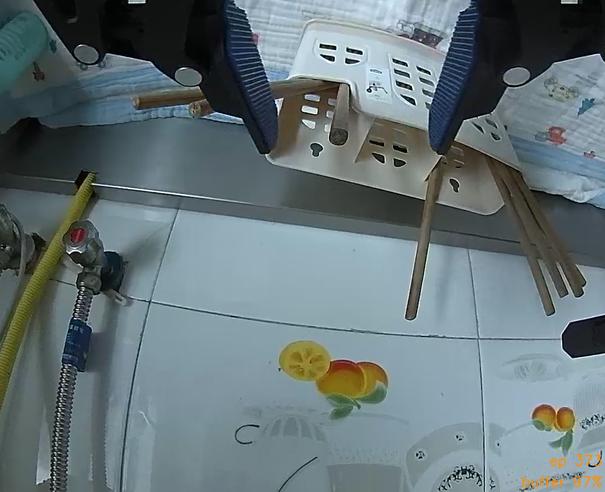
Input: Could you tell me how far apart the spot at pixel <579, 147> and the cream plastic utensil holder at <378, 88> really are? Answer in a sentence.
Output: The actual distance between the spot at pixel <579, 147> and the cream plastic utensil holder at <378, 88> is close to 319 millimeters.
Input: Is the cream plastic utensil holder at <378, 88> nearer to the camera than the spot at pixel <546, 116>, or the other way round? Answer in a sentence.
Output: When the spot at pixel <546, 116> and the cream plastic utensil holder at <378, 88> are compared by distance to the camera, the closer is the cream plastic utensil holder at <378, 88>.
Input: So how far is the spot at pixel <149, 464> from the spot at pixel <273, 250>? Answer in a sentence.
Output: The distance from the spot at pixel <149, 464> to the spot at pixel <273, 250> is 243 millimeters.
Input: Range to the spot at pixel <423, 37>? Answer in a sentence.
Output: The spot at pixel <423, 37> sits 291 millimeters from the camera.
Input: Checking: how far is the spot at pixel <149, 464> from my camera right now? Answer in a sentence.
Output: Looking through the camera, the spot at pixel <149, 464> is about 258 millimeters away.
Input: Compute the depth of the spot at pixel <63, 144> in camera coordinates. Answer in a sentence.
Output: Measured from the camera, the spot at pixel <63, 144> is 391 millimeters away.
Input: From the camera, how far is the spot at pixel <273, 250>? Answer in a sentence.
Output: Along the camera's viewing axis, the spot at pixel <273, 250> is 373 millimeters out.
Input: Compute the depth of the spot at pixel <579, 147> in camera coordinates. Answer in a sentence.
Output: The spot at pixel <579, 147> lies at roughly 355 millimeters from the camera.
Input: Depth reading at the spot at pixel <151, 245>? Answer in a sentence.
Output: The camera is separated from the spot at pixel <151, 245> by 364 millimeters.
